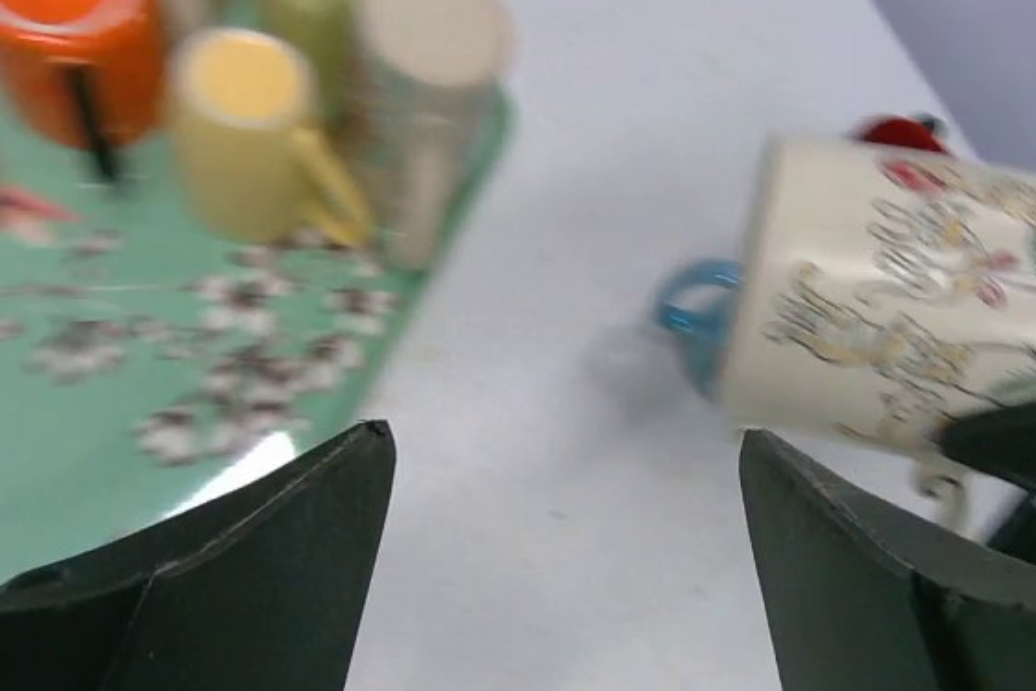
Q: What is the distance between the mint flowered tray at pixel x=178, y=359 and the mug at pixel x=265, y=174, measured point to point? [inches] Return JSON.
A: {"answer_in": 4.5}
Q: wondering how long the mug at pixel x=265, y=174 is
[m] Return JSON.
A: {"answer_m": 0.115}
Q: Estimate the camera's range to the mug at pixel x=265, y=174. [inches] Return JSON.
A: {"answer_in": 14.3}
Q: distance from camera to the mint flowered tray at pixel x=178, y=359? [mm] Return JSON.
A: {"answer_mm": 391}
